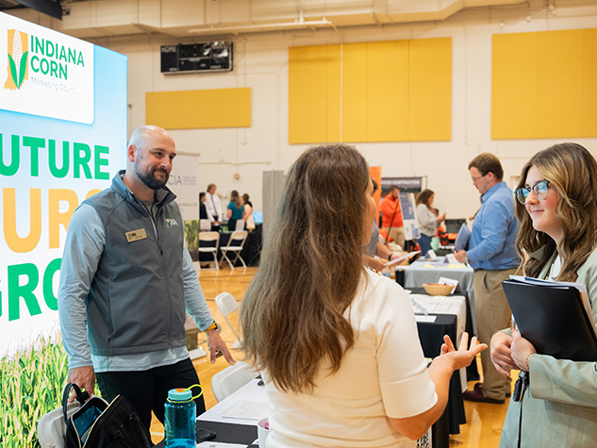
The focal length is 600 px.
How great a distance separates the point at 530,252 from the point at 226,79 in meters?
13.5

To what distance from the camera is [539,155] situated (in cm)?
169

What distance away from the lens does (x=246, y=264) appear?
1308 centimetres

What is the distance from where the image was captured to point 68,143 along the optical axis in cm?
385

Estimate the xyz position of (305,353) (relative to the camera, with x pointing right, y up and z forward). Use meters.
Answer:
(0.01, -0.25, 1.19)

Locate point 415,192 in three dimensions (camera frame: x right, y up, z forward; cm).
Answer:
(257, 69, 1343)

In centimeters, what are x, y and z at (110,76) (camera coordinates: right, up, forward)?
(-136, 107, 434)

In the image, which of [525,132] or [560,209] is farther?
[525,132]

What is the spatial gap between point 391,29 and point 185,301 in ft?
39.2

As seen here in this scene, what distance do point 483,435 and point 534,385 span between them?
2.79 metres

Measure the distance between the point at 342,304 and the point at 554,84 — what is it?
13.1 m

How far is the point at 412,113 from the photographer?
44.6 feet

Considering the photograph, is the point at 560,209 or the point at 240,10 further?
the point at 240,10

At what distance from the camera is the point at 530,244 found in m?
1.88

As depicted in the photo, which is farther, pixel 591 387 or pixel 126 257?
pixel 126 257

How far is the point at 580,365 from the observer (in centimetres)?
148

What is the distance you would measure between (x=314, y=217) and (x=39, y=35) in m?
3.08

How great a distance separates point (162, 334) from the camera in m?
2.67

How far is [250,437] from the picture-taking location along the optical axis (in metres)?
1.97

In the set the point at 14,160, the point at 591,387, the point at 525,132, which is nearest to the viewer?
the point at 591,387

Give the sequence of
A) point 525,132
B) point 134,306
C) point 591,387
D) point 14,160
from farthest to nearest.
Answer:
1. point 525,132
2. point 14,160
3. point 134,306
4. point 591,387

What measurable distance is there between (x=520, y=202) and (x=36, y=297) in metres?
2.89

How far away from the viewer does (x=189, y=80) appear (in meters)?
14.8
